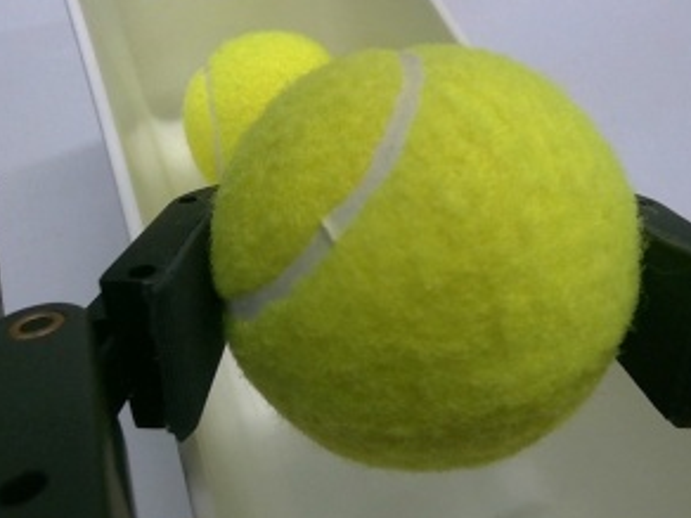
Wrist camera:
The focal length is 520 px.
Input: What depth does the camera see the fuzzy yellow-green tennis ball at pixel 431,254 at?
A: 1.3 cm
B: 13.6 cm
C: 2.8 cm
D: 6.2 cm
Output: D
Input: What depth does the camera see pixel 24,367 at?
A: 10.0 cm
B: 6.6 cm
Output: B
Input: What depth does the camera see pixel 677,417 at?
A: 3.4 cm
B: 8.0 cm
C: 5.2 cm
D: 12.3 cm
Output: B
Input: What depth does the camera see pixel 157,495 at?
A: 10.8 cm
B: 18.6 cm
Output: B
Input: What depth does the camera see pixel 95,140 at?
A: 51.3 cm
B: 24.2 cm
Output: B
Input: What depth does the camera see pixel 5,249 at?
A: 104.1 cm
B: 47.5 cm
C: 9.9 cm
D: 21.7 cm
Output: D
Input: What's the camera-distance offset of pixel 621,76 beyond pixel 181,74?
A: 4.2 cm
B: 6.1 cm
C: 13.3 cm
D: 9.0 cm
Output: A
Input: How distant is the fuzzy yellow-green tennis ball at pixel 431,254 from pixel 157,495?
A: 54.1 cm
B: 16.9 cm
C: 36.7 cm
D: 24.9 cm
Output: B
